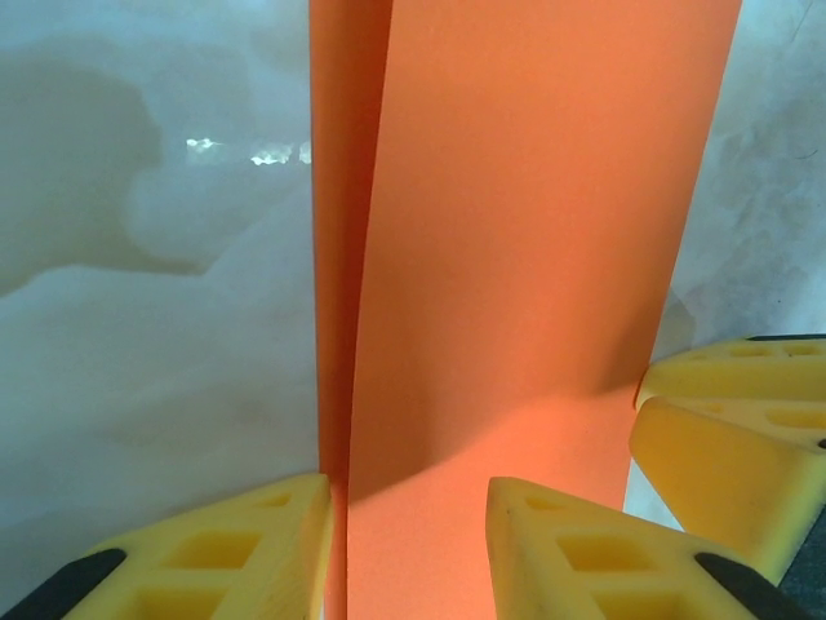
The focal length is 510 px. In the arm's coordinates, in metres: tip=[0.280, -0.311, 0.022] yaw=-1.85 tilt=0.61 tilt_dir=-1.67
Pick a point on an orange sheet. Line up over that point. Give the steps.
Orange sheet: at (543, 129)
Going straight down, the gripper lands at: (390, 481)
Error right in the image ≈ 0.032 m
Error up in the image ≈ 0.064 m
Image right, in the arm's axes = (cos(yaw), sin(yaw)) = (cos(-1.85), sin(-1.85)) = (-0.276, -0.961)
Image up, in the arm's axes = (-sin(yaw), cos(yaw)) = (0.961, -0.276)
Move = error right × image right + error up × image up = 0.032 × (-0.276, -0.961) + 0.064 × (0.961, -0.276) = (0.053, -0.048) m
Target = tip + move = (0.280, -0.311) + (0.053, -0.048) = (0.333, -0.359) m
Distance to move = √(0.053² + (-0.048)²) = 0.072 m
Lined up to begin with (within 0.02 m)? 0.072 ≥ 0.02, so no
